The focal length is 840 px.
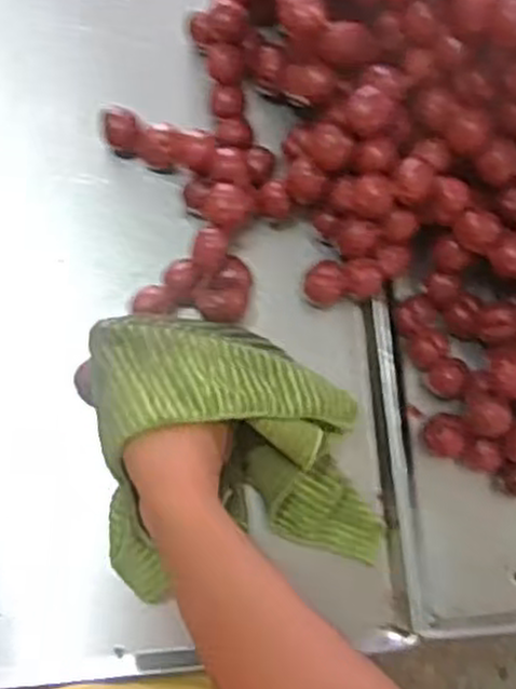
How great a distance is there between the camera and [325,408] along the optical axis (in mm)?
622

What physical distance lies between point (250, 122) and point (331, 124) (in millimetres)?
103

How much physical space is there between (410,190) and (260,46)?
7.45 inches

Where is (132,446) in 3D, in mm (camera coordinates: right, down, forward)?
(-84, 69, 553)

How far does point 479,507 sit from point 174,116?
18.02 inches

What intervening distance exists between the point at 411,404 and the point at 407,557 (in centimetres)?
13.0

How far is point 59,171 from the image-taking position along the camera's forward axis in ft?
2.526

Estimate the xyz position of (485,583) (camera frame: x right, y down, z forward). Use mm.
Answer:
(190, 201, 694)

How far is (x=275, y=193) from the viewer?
697 millimetres

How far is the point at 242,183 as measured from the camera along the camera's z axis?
69.0 cm

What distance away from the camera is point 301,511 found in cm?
66.3

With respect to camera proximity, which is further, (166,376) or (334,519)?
(334,519)

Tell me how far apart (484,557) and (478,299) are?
218mm

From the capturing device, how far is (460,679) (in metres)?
1.415

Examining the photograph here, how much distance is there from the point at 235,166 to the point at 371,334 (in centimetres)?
17.5

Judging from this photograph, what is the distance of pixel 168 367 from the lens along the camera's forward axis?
1.903 ft

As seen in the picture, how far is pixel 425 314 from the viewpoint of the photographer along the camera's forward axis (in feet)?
2.310

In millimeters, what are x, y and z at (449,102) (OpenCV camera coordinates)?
(145, -183, 673)

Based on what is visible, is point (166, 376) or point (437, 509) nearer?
point (166, 376)

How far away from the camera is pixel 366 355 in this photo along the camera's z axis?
2.329 feet
